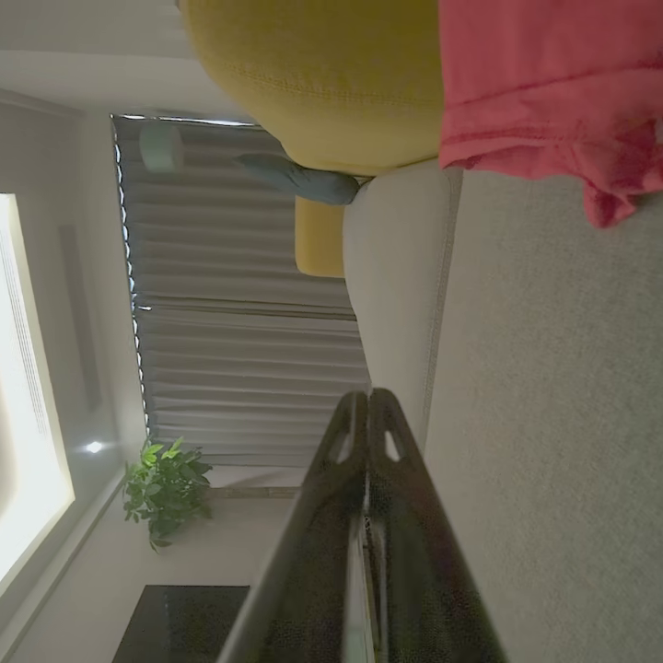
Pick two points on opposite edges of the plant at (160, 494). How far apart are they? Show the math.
Physical size ≈ 60.1 cm
Endpoints: (124, 494), (204, 494)
Size in pixels = 204 - 124 = 80 px
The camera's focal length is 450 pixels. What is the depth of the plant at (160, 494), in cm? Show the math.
Distance from the camera = focal length * physical size / size in pixels = 450 * 60.1 / 80 = 338.1 cm
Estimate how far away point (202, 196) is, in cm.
356.6
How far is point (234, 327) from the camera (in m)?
3.950
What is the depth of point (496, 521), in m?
0.275
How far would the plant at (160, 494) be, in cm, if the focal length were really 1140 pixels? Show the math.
Distance from the camera = focal length * physical size / size in pixels = 1140 * 60.1 / 80 = 856.4 cm
